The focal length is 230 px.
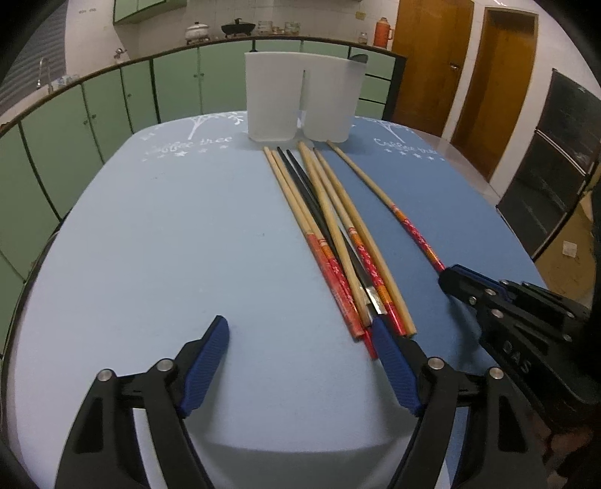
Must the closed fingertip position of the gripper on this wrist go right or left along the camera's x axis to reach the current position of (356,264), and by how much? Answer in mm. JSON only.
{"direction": "right", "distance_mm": 38}

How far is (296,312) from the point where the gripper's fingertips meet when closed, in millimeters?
3

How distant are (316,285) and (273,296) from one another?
0.091ft

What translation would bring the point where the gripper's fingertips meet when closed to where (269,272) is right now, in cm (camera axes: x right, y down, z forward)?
(-2.0, -2.4, 1.6)

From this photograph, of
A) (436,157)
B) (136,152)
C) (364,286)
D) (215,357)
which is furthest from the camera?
(436,157)

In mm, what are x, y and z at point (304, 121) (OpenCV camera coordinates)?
(5, -182, 276)

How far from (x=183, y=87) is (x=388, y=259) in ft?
7.12

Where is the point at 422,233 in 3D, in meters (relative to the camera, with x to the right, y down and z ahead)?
(0.110, -0.020, 0.186)

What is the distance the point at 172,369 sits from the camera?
68 mm

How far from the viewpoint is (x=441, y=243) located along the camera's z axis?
0.18 metres

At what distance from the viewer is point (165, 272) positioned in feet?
0.46

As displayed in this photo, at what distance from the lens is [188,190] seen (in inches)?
7.77

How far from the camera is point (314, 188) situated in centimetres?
20.2

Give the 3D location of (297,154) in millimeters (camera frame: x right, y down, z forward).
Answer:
(-3, -121, 256)

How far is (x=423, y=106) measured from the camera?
190.7 centimetres

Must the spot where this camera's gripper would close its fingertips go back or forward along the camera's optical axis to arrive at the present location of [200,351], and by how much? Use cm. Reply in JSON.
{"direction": "back", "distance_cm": 4.6}

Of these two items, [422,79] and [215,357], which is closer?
[215,357]

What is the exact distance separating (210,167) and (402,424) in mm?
276

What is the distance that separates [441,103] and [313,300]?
2924 millimetres

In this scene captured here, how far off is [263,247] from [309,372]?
89mm

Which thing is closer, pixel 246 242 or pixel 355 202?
pixel 246 242

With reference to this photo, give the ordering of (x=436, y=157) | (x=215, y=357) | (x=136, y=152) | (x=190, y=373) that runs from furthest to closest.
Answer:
(x=436, y=157) > (x=136, y=152) > (x=215, y=357) > (x=190, y=373)

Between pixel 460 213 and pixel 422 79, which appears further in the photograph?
pixel 422 79

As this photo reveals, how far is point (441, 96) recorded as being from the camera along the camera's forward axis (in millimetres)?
1755

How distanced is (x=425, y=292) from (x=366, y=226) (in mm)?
68

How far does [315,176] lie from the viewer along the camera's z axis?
0.690ft

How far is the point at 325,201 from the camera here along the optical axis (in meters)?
0.18
